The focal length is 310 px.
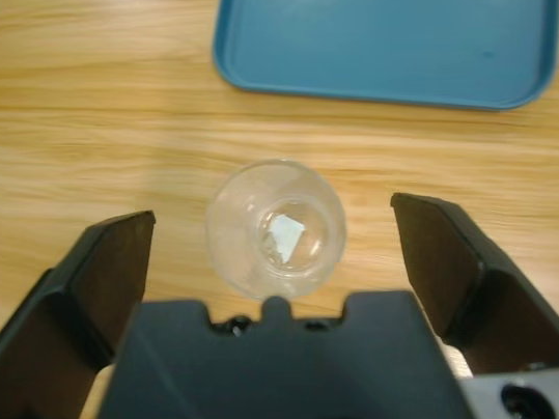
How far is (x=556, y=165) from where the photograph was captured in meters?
0.206

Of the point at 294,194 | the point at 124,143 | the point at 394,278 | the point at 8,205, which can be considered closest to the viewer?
the point at 394,278

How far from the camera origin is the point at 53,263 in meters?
0.277

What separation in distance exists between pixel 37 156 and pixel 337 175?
0.283 meters

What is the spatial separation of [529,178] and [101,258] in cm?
25.1

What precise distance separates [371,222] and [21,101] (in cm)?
35.2

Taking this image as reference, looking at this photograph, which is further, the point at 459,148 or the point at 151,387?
the point at 459,148

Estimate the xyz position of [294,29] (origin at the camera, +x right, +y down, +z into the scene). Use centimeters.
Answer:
(1.1, -14.1, 25.3)

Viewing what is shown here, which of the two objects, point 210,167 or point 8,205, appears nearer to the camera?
point 210,167

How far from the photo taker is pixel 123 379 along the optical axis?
47mm

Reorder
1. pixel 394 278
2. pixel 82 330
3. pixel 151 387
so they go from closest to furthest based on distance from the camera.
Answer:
pixel 151 387 < pixel 82 330 < pixel 394 278

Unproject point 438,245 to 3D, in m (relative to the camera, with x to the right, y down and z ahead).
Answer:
(0.048, 0.011, 0.092)

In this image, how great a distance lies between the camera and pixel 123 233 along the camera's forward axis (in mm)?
95

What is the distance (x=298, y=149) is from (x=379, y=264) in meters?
0.106

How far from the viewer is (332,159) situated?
23.6cm

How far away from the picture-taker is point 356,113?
237mm

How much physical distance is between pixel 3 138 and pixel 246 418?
392 mm

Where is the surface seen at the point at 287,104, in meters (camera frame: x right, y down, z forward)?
(0.006, -0.082, 0.249)

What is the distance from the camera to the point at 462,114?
0.727 feet

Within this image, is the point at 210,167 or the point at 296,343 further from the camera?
the point at 210,167

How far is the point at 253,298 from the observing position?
23.3 centimetres

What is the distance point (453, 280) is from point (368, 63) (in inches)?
7.88

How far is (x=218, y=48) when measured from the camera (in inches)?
10.20
